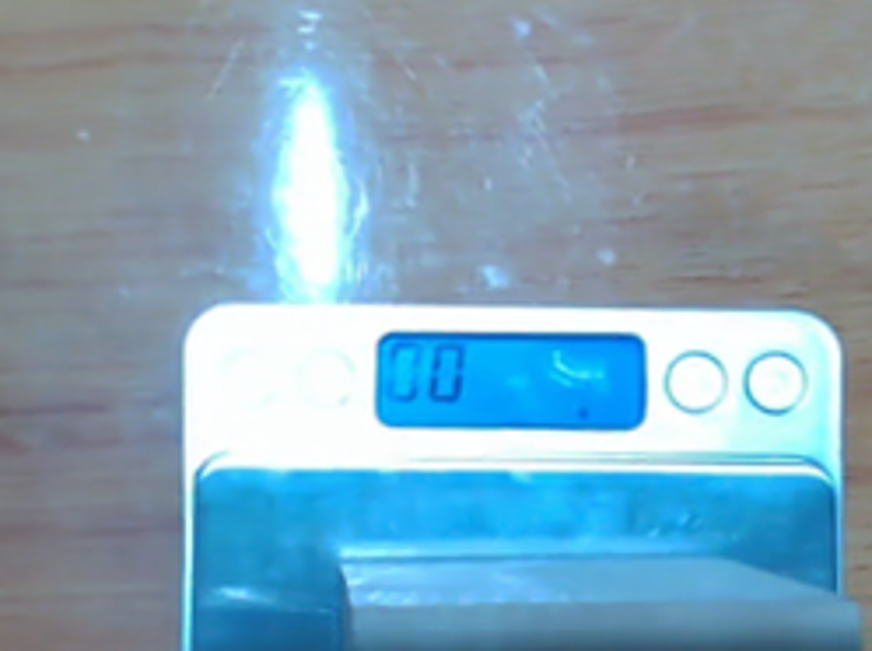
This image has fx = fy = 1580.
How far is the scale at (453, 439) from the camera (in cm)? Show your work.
Actual span ≈ 10.4 cm
Edge pixels: (187, 547), (842, 547)
Span in pixels = 842 - 187 = 655 px
Distance from the camera = focal length × actual span / span in pixels = 1580 × 10.4 / 655 = 25.1 cm
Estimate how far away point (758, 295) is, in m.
0.265
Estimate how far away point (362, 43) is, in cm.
26.8
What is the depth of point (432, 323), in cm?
25.6
